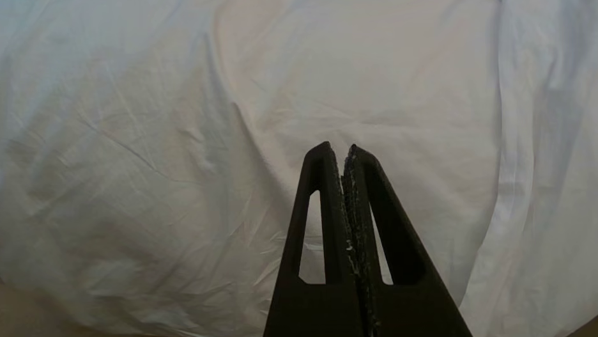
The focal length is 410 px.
**Is the surface at (260, 86) or is the surface at (549, 286) the farther one from the camera? Reply in plain English.**
It would be the surface at (260, 86).

**Find the distance between the surface at (3, 116) and the surface at (172, 113). [cm] No need to be exact. Reply in plain English.**
My estimate is 21 centimetres.

**What's the depth of the surface at (586, 251) in this frame, in cm? No need to be exact. Reply in plain English.**
That's 35 centimetres.

**What's the z-distance of the surface at (3, 116) from the camera, in cm? No need to be exact. Reply in plain English.**
Estimated at 49 centimetres.

